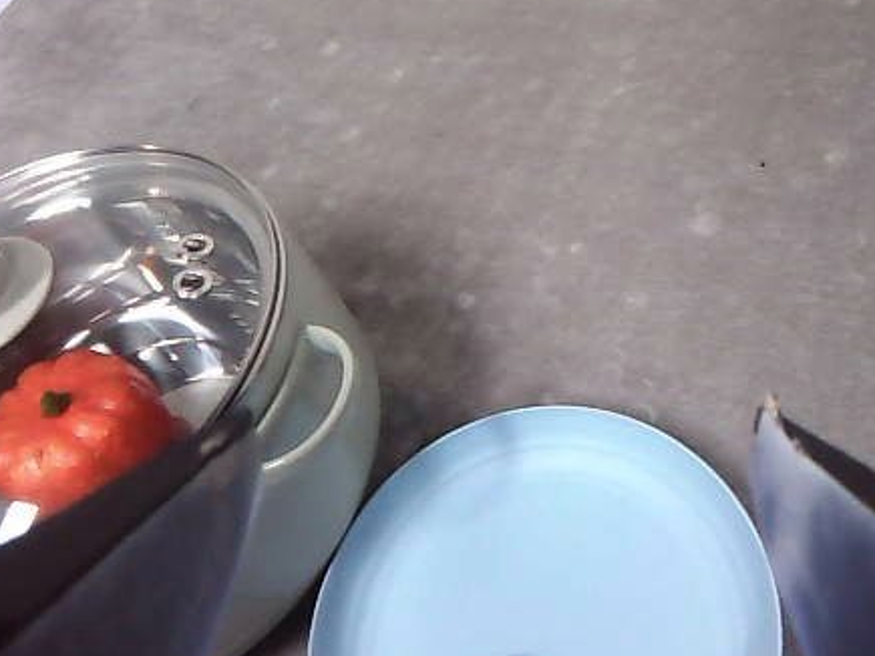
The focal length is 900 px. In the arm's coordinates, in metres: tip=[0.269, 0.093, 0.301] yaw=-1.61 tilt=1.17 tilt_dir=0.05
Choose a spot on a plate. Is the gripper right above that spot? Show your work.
Plate: at (546, 584)
Spot straight below the gripper: below the image
Offset right in the image ≈ -0.036 m
Offset up in the image ≈ 0.108 m
Image right, in the arm's axes = (cos(yaw), sin(yaw)) = (cos(-1.61), sin(-1.61)) = (-0.039, -0.999)
Image up, in the arm's axes = (-sin(yaw), cos(yaw)) = (0.999, -0.039)
Move = offset right × image right + offset up × image up = -0.036 × (-0.039, -0.999) + 0.108 × (0.999, -0.039) = (0.109, 0.032) m
Target = tip + move = (0.269, 0.093) + (0.109, 0.032) = (0.378, 0.125) m
Distance to move = √(0.109² + 0.032²) = 0.114 m
Lined up (within 0.02 m)? 0.114 ≥ 0.02, so no
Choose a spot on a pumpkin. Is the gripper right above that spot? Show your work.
Pumpkin: at (75, 425)
Spot straight below the gripper: below the image
Offset right in the image ≈ -0.231 m
Offset up in the image ≈ 0.155 m
Image right, in the arm's axes = (cos(yaw), sin(yaw)) = (cos(-1.61), sin(-1.61)) = (-0.039, -0.999)
Image up, in the arm's axes = (-sin(yaw), cos(yaw)) = (0.999, -0.039)
Move = offset right × image right + offset up × image up = -0.231 × (-0.039, -0.999) + 0.155 × (0.999, -0.039) = (0.164, 0.225) m
Target = tip + move = (0.269, 0.093) + (0.164, 0.225) = (0.433, 0.318) m
Distance to move = √(0.164² + 0.225²) = 0.278 m
Lined up (within 0.02 m)? 0.278 ≥ 0.02, so no
